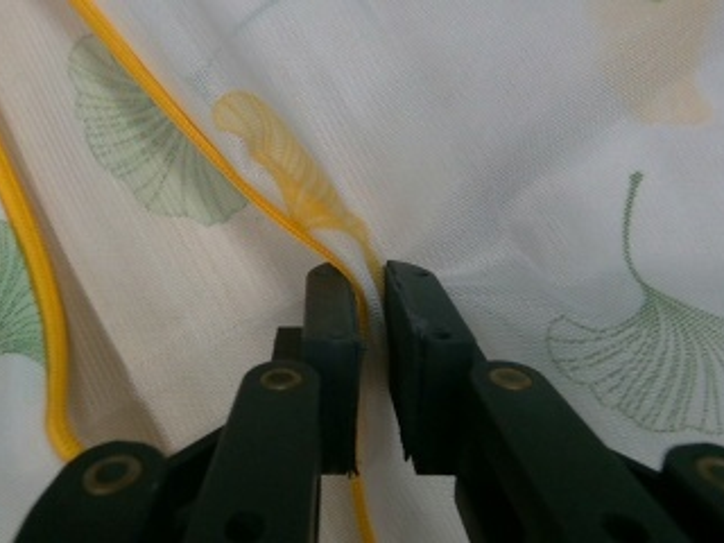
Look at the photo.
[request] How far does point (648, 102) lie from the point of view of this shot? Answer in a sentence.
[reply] It's about 4.9 in away.
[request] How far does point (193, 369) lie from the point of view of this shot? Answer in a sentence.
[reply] It's about 4.2 in away.
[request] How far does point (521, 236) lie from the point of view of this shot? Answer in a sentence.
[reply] It's about 4.7 in away.
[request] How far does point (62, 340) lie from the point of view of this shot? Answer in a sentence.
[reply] It's about 4.1 in away.
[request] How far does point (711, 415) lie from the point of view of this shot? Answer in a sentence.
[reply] It's about 4.7 in away.
